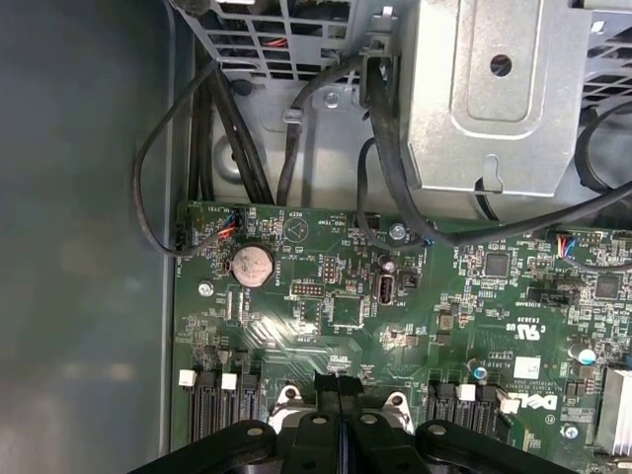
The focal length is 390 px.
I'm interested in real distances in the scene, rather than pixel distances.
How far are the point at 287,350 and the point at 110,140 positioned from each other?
0.128 metres

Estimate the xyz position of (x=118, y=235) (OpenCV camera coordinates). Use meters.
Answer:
(-0.073, -0.003, 0.146)

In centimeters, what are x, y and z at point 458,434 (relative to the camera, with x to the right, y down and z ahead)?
(4.0, 5.2, 10.6)

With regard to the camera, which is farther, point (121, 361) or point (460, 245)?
point (460, 245)

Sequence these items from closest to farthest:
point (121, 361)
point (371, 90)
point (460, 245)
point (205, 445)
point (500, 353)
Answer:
point (205, 445) < point (371, 90) < point (121, 361) < point (460, 245) < point (500, 353)

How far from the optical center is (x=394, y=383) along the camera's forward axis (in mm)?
206

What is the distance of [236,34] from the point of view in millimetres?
145

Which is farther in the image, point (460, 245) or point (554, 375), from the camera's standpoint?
point (554, 375)

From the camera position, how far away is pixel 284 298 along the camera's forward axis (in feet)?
0.662

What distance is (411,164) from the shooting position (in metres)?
0.115

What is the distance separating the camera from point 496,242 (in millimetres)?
198

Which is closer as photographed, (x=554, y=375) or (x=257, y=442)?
(x=257, y=442)

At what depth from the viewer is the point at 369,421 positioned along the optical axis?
11.2cm

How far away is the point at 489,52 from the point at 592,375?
0.185 m

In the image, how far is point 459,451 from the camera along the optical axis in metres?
0.100

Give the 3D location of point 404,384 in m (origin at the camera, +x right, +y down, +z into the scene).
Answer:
(0.048, 0.075, 0.206)

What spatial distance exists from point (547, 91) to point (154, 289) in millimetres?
173

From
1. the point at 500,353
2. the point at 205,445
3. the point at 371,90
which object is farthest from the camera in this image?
the point at 500,353

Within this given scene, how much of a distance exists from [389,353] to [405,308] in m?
0.025

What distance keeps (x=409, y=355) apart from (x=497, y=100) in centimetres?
13.7

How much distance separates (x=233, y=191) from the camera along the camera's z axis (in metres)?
0.213

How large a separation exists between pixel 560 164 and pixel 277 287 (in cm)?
13.5

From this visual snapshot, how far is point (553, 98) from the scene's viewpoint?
4.37 inches
